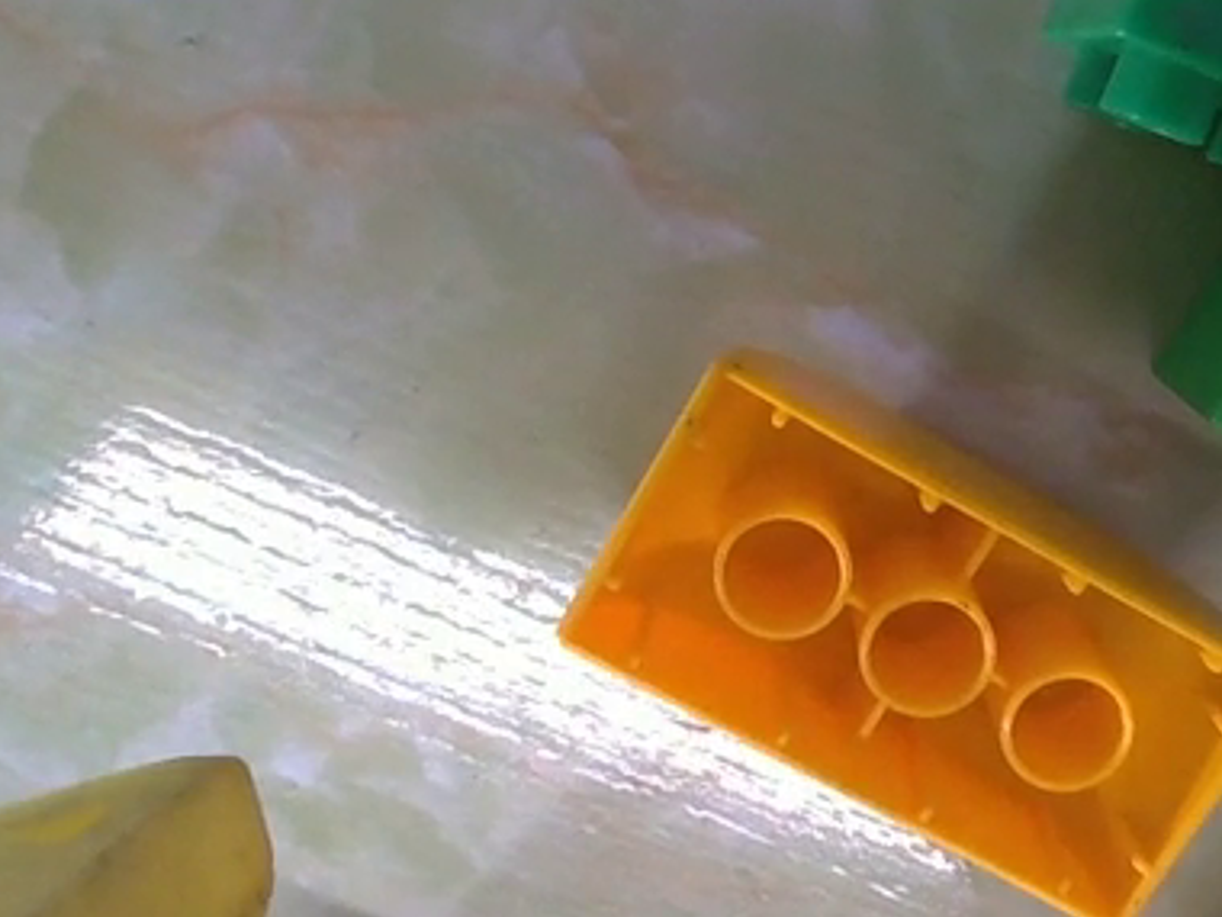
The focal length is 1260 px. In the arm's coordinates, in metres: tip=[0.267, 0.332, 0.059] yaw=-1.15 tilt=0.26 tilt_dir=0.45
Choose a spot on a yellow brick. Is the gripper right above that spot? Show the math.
Yellow brick: at (921, 638)
Spot straight below the gripper: (823, 657)
Gap right in the picture ~ 0.010 m
Gap up in the picture ~ 0.000 m
Picture right, in the arm's axes = (cos(yaw), sin(yaw)) = (cos(-1.15), sin(-1.15)) = (0.408, -0.913)
Picture up, in the arm's axes = (-sin(yaw), cos(yaw)) = (0.913, 0.408)
Move = gap right * picture right + gap up * picture up = 0.010 * (0.408, -0.913) + 0.000 * (0.913, 0.408) = (0.004, -0.009) m
New position = tip + move = (0.267, 0.332) + (0.004, -0.009) = (0.271, 0.323) m
Distance to move = sqrt(0.004**2 + (-0.009)**2) = 0.010 m
Lined up (within 0.02 m)? 0.010 < 0.02, so yes
